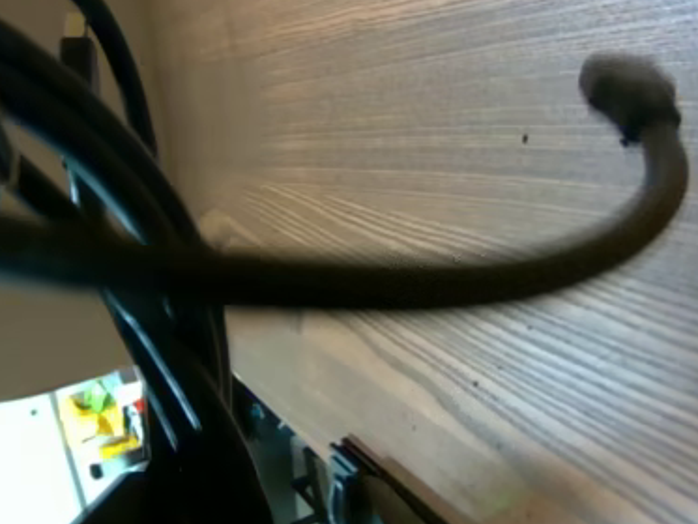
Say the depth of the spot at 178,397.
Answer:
Around 0.088 m.
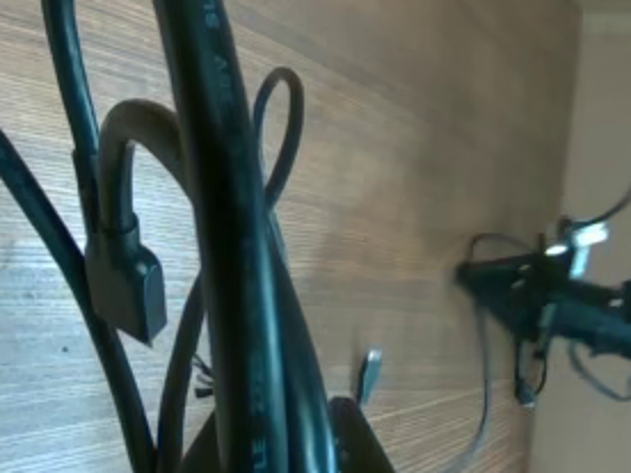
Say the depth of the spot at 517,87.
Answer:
Around 0.846 m.
